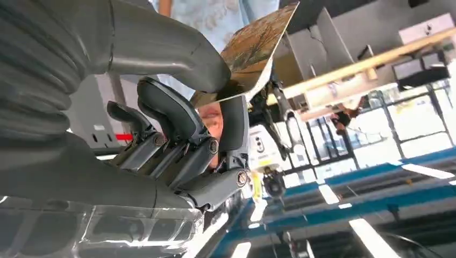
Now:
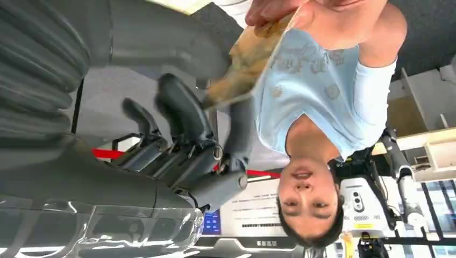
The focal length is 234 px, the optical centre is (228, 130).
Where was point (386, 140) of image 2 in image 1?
[276, 91]
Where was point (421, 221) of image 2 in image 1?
[303, 150]
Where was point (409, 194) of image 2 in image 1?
[293, 131]
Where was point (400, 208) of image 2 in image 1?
[289, 143]
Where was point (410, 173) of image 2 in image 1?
[293, 115]
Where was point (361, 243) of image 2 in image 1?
[265, 176]
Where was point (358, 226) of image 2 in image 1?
[261, 163]
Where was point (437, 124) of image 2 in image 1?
[309, 74]
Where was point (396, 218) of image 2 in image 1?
[286, 151]
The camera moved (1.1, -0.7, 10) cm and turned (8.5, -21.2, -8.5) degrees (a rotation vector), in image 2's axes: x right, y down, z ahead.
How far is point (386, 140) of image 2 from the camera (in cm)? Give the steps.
In image 1: (276, 91)
Lens distortion: small
With the camera's turn undone = (276, 91) rotated by (-8.5, 21.2, 8.5) degrees = (381, 139)
Parallax in x = 381 − 386 = -5 px, too small to triangulate
Depth by eye ≈ 159.0 cm
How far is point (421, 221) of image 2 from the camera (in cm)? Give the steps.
In image 1: (303, 150)
Lens distortion: small
With the camera's turn undone = (303, 150) rotated by (-8.5, 21.2, 8.5) degrees = (414, 216)
Parallax in x = 414 − 421 = -7 px, too small to triangulate
Depth by eye ≈ 137.3 cm
